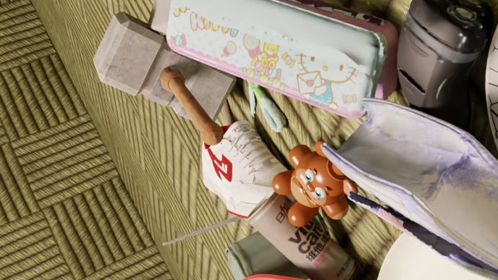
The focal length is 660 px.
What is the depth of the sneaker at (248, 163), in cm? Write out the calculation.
Edges: (205, 142), (256, 207)
Real size across the view ~ 11.2 cm
Apparent size = sqrt((256 - 205)**2 + (207 - 142)**2) = 83 px
Distance = focal length * real size / apparent size = 660 * 11.2 / 83 = 89.1 cm
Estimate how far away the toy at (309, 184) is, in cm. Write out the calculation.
Edges: (290, 149), (342, 218)
Real size across the view ~ 9.2 cm
Apparent size = sqrt((342 - 290)**2 + (218 - 149)**2) = 86 px
Distance = focal length * real size / apparent size = 660 * 9.2 / 86 = 70.6 cm
